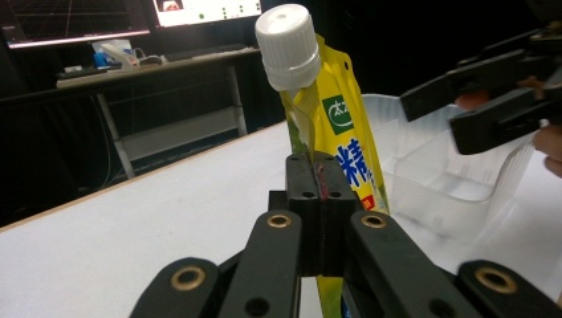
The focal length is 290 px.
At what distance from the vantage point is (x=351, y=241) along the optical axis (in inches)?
2.72

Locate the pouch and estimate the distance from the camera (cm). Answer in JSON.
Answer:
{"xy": [345, 125], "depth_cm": 13.0}

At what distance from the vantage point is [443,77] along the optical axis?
0.222 metres

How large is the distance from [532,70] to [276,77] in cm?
19.6

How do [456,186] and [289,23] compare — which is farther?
[456,186]

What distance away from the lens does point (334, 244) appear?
8.1 cm

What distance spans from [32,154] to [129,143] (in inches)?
16.70

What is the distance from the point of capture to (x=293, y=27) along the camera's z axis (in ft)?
0.282

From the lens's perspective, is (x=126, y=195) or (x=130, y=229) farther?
(x=126, y=195)

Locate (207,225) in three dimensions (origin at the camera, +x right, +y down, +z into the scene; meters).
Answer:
(-0.090, 0.081, 0.351)

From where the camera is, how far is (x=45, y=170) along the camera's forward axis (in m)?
1.424

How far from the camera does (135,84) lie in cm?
104.9

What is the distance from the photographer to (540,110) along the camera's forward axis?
5.71 inches

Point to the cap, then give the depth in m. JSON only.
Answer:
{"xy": [286, 45], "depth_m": 0.088}

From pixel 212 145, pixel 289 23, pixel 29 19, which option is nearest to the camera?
pixel 289 23

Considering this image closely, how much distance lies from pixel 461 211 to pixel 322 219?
0.780 feet

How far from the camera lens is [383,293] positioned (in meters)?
0.052

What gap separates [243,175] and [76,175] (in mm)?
1628

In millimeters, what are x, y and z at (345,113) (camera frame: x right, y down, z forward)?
(29, -21, 129)
